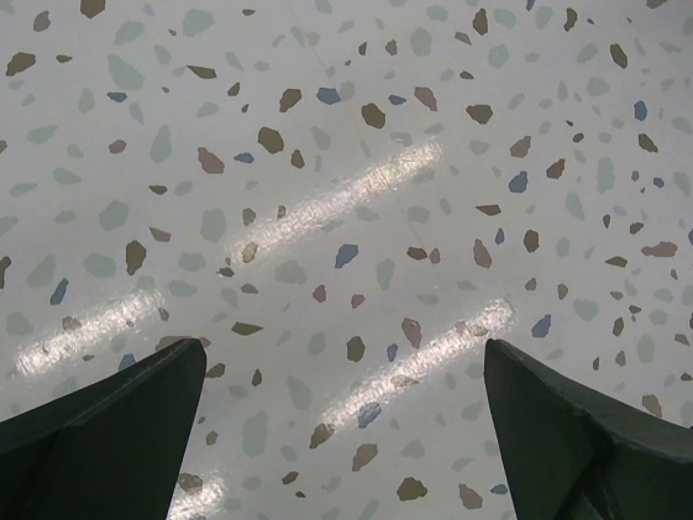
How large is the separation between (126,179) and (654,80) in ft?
1.279

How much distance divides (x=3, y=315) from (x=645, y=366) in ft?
1.380

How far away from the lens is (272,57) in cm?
32.0

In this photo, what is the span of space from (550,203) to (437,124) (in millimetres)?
99

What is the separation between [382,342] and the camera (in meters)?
0.311

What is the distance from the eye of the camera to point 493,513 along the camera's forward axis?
0.310 m

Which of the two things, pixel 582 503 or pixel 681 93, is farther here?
pixel 681 93

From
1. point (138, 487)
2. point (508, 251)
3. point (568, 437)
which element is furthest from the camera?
point (508, 251)

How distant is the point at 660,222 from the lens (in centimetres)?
35.2

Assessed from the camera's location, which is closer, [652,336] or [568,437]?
[568,437]

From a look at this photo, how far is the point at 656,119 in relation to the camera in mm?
360

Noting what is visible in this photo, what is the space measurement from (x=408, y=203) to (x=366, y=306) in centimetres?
7.5

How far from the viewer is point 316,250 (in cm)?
31.1

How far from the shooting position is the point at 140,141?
0.302 metres

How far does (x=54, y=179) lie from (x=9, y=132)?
0.037 meters

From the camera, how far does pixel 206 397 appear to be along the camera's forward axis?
0.959 ft

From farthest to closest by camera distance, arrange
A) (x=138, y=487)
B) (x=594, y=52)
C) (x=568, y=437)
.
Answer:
(x=594, y=52), (x=138, y=487), (x=568, y=437)

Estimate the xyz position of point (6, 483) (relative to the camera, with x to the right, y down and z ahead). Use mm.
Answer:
(-47, 31, 68)

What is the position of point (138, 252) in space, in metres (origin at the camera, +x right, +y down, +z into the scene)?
(-0.125, -0.004, 0.295)

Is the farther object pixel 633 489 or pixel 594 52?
pixel 594 52

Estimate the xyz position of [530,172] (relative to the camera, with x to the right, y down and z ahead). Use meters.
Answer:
(0.132, -0.063, 0.340)

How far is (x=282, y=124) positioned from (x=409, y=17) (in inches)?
4.75

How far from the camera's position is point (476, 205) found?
1.085 ft
